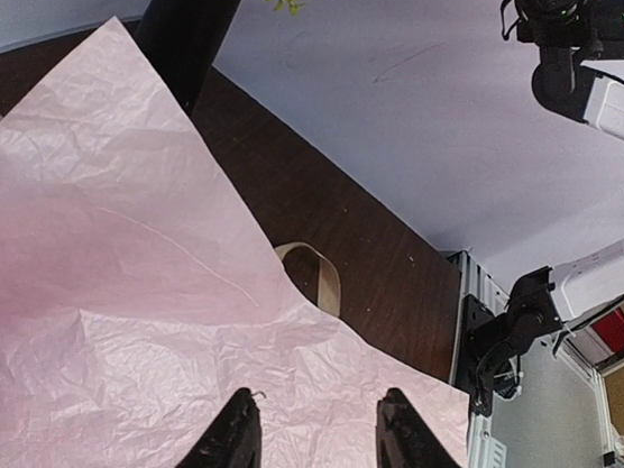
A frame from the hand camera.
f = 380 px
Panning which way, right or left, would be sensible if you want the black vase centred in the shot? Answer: Left.
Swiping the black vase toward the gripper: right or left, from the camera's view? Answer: Right.
